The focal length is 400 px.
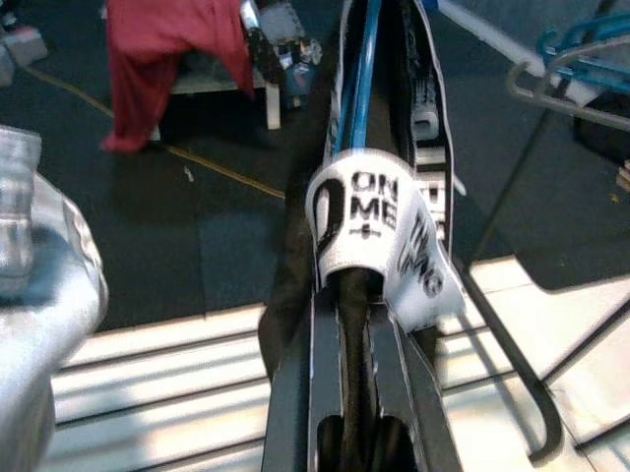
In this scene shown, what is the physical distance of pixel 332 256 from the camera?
95 mm

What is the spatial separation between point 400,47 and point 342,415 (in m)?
0.131

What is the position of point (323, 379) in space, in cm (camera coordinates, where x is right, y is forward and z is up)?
(0.1, 7.0, -2.5)

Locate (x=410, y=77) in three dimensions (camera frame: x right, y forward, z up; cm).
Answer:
(3.4, 14.6, 5.7)

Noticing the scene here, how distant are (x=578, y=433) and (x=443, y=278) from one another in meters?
0.994

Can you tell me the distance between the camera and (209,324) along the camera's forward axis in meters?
0.902

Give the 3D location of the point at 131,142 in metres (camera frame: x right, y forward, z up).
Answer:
(-0.582, 1.252, 0.287)

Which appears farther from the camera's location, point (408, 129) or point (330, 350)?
point (408, 129)

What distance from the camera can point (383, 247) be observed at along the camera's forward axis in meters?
0.096

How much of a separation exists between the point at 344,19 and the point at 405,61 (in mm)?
28

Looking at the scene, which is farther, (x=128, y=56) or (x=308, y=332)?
(x=128, y=56)

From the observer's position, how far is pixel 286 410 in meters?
0.067

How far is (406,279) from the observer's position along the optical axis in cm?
9.9

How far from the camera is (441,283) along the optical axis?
101 mm

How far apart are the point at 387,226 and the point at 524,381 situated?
0.839m

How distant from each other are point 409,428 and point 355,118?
3.97 inches

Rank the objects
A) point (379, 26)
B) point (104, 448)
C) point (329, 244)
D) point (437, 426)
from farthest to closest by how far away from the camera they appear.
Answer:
point (104, 448)
point (379, 26)
point (329, 244)
point (437, 426)

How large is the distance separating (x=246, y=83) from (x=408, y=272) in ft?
3.820

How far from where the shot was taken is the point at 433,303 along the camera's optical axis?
0.340ft

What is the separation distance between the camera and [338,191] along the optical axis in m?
0.101

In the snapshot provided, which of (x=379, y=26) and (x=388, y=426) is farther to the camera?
(x=379, y=26)

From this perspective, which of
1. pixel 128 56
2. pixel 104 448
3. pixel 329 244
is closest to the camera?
pixel 329 244

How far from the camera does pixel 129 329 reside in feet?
2.839
